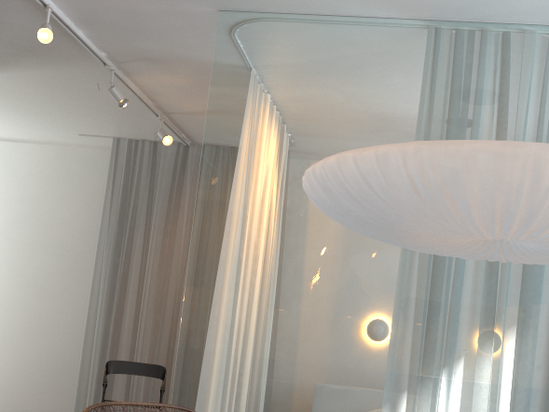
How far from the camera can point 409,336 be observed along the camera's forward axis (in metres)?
4.08

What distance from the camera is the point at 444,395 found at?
13.1 feet

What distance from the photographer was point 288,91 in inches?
174

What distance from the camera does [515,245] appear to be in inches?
120

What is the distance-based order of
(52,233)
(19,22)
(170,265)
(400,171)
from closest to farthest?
(400,171) → (19,22) → (170,265) → (52,233)

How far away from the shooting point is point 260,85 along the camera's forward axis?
446 cm

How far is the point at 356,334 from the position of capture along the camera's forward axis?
4128 millimetres

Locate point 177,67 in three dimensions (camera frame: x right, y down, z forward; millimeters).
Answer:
(-644, -914, 5604)

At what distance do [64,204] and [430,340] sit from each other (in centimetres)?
495

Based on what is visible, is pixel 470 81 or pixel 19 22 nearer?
pixel 470 81

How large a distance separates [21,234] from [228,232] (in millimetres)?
4363

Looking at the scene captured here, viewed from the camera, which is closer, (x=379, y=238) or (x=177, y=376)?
(x=379, y=238)

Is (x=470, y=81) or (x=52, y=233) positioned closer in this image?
(x=470, y=81)

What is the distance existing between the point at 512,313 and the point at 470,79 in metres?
1.21

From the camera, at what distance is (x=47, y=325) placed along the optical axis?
7872mm

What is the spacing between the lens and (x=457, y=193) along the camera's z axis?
8.01 feet

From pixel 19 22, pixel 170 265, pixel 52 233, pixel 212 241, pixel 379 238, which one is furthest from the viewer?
pixel 52 233

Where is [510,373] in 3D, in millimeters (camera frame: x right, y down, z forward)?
(1157, 819, 3970)

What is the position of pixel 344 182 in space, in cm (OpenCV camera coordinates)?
(23, -8, 267)

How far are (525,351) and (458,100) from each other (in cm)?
132

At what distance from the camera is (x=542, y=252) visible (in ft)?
9.75

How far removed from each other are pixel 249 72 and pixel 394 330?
1.57 m

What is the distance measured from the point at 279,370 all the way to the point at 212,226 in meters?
0.84
